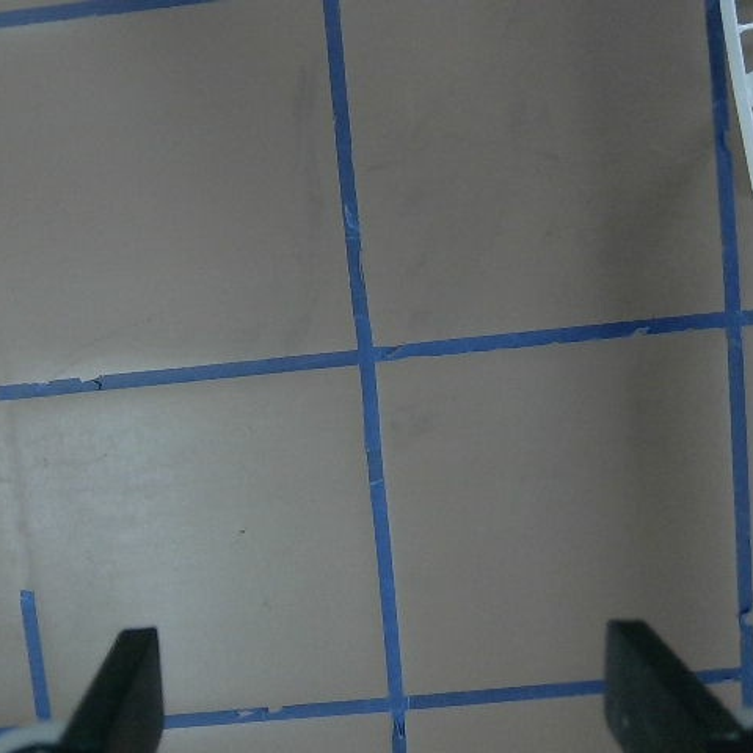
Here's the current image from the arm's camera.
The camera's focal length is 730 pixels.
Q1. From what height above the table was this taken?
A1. 482 millimeters

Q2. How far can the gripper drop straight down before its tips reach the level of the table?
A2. 327 millimeters

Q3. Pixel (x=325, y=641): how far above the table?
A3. 0 millimeters

